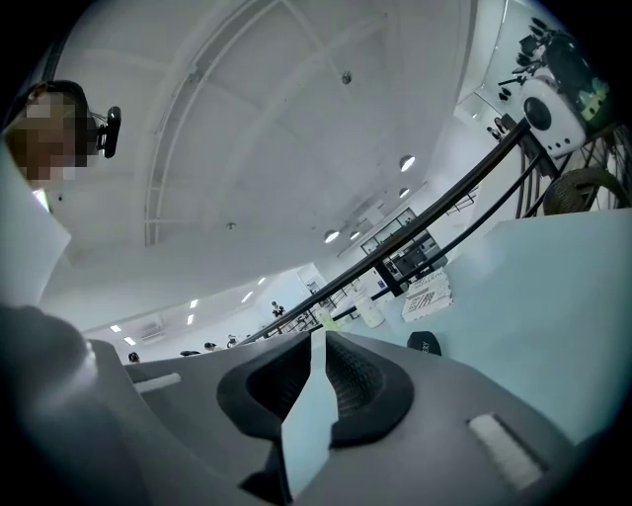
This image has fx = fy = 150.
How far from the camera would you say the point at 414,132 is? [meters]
3.180 m
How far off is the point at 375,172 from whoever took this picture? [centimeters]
509.8 cm
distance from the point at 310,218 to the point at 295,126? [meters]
3.459 m
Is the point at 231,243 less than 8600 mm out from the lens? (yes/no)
yes
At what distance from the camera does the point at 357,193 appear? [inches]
232.4 in
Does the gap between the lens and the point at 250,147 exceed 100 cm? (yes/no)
yes
